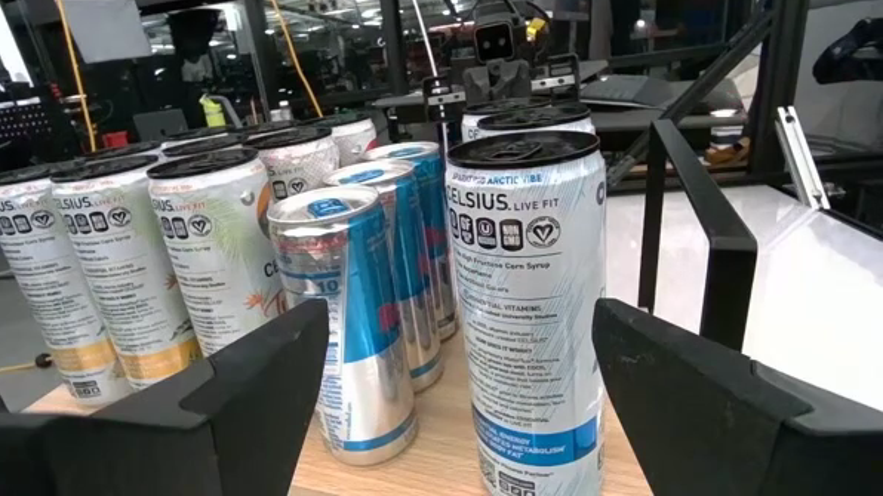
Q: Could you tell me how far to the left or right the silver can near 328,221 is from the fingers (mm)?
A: I'd say 46mm to the left.
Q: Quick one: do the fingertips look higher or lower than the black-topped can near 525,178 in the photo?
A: In the photo, the fingertips appear lower than the black-topped can near 525,178.
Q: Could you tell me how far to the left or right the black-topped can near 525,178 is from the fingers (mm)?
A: I'd say 25mm to the right.
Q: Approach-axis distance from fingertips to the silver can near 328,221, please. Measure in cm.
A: I'd say 9.6cm.
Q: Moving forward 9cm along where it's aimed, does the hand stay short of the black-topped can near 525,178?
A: no
